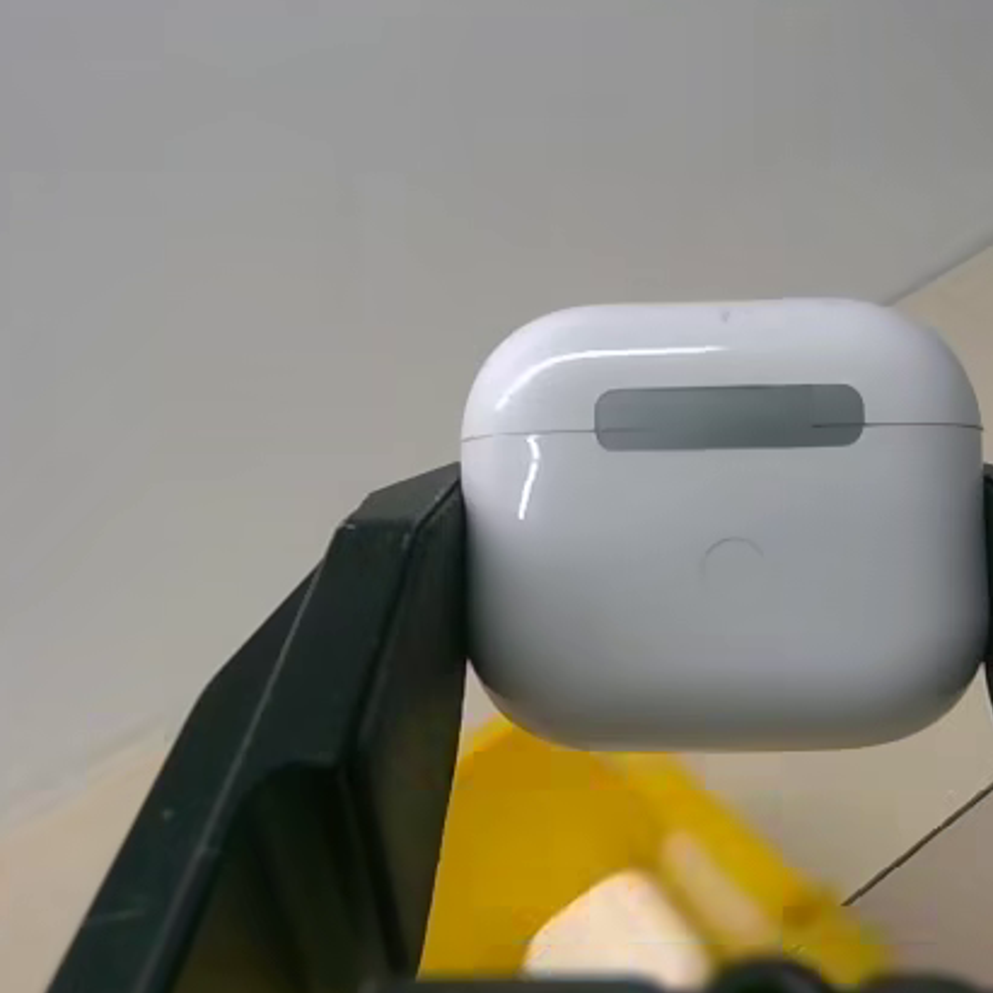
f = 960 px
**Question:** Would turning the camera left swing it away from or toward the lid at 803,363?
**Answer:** away from

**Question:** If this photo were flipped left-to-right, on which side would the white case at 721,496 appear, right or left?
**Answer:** left

